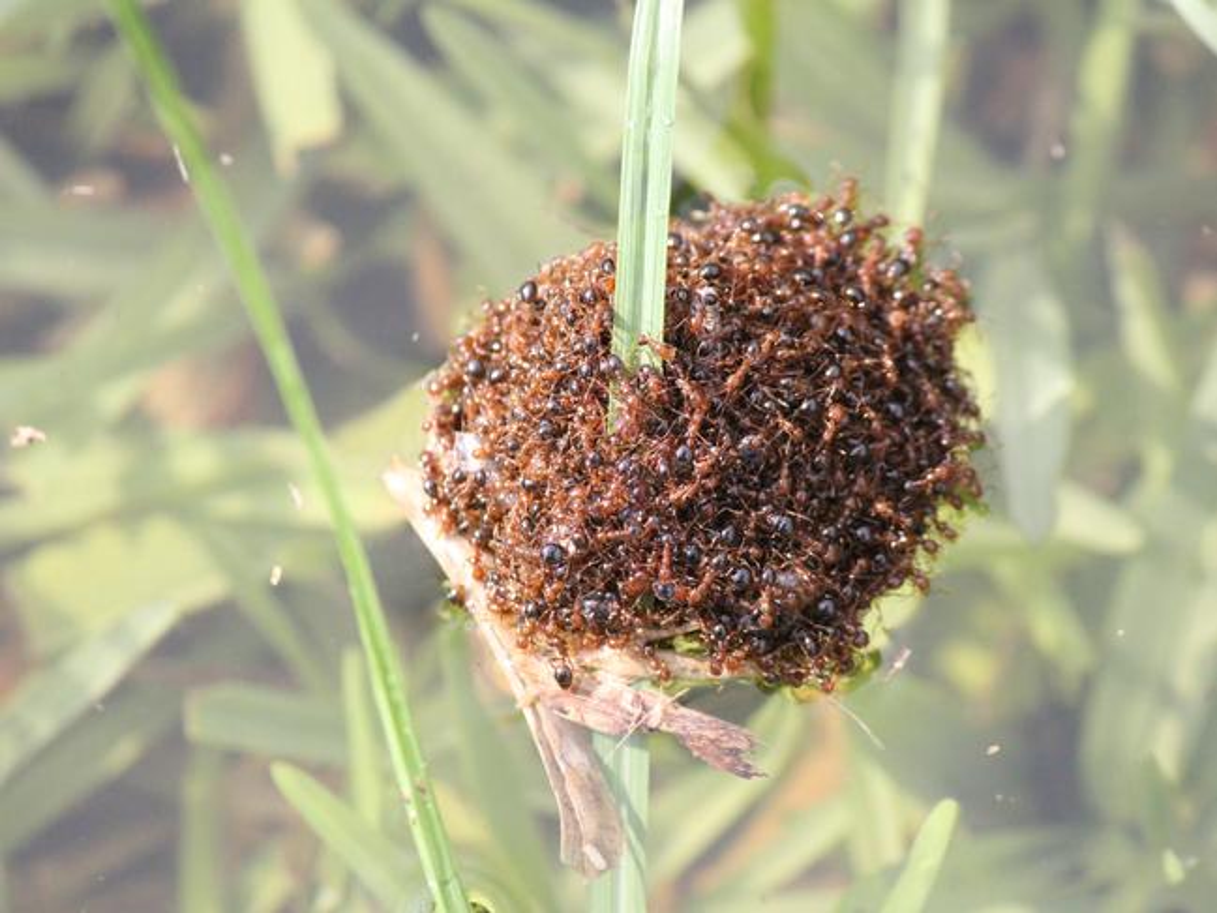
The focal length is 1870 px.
- The dry stick at <578, 703>, length end to end? In metres, please. Tell me briefly.
- 0.050 metres.
- Depth of the dry stick at <578, 703> from the viewer? In metres, please. Tell me briefly.
- The dry stick at <578, 703> sits about 0.200 metres away.
